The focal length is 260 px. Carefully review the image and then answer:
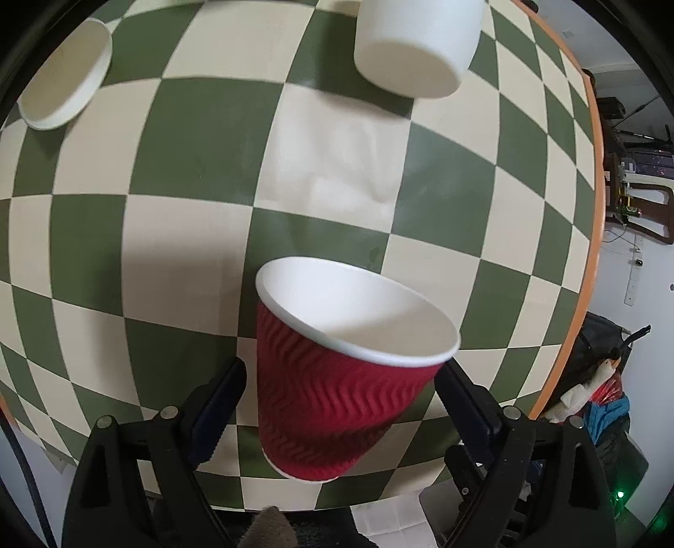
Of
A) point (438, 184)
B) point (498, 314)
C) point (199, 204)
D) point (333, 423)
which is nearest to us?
point (333, 423)

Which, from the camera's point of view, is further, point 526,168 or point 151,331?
point 526,168

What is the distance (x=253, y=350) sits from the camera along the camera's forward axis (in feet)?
0.481

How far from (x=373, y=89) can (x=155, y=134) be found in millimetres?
129

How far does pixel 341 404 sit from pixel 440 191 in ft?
0.453

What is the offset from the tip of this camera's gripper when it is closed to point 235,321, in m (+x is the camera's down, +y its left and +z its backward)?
(-0.015, 0.059, -0.009)

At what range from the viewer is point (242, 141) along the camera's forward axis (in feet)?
0.376

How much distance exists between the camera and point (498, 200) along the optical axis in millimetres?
162

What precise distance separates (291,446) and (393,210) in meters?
0.134

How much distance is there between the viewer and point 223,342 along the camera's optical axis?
0.141 metres

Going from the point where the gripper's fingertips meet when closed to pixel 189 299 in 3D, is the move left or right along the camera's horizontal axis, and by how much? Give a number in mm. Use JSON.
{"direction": "left", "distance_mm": 84}

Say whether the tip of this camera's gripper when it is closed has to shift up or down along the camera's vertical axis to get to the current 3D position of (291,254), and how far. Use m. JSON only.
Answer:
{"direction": "up", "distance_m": 0.052}

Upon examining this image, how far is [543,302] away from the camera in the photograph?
20.9cm

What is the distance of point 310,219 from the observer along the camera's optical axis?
0.443ft

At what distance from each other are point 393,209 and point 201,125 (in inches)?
4.75

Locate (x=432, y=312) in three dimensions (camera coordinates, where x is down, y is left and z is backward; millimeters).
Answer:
(13, -48, -126)

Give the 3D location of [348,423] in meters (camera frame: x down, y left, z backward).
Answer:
(0.048, -0.004, -0.081)

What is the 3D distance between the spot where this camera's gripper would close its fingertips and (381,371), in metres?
0.063

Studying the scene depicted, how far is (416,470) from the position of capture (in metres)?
0.230

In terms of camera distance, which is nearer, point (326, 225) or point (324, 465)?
point (324, 465)

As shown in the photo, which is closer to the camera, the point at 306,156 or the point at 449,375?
the point at 449,375

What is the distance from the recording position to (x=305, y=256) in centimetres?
14.0

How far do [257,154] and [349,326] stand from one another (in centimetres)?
10.3

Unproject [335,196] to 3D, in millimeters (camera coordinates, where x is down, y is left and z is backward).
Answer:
(-49, 2, -135)

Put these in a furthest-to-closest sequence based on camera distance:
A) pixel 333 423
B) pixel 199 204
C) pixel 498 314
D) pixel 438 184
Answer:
pixel 498 314
pixel 438 184
pixel 199 204
pixel 333 423

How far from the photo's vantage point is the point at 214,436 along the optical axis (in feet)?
0.251

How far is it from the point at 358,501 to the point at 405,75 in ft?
1.251
